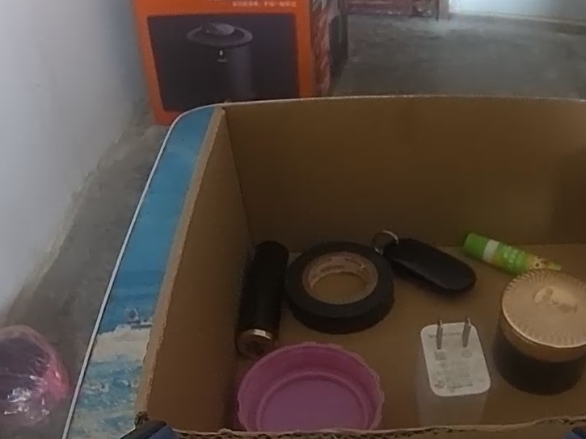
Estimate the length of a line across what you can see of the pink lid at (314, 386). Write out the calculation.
Physical span: about 7.2 cm
Opposite edges: (236, 389), (379, 385)
Span in pixels = sqrt((379 - 236)^2 + (389 - 385)^2) = 143 px
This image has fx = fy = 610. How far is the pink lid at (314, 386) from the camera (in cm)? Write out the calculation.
Depth = focal length * physical span / span in pixels = 610 * 7.2 / 143 = 30.7 cm
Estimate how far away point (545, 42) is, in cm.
178.5
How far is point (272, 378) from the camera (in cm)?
31.4
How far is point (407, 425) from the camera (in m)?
0.307
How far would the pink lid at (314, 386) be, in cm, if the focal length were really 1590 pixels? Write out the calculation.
Depth = focal length * physical span / span in pixels = 1590 * 7.2 / 143 = 80.1 cm
